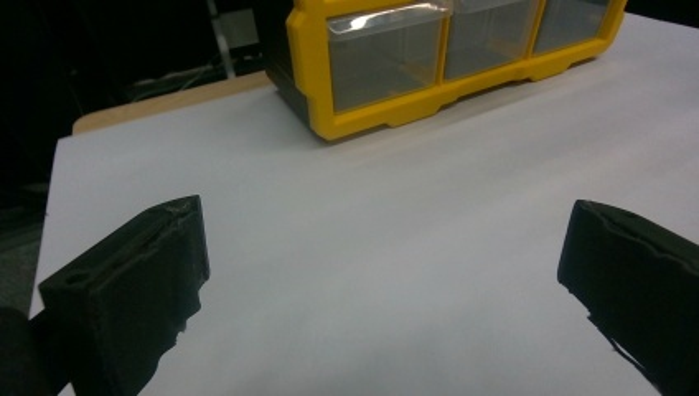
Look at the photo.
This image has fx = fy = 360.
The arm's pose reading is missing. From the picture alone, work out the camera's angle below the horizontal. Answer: 42 degrees
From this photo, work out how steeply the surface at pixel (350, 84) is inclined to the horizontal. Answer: 87 degrees
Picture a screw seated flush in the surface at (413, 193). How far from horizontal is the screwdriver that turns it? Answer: 90 degrees
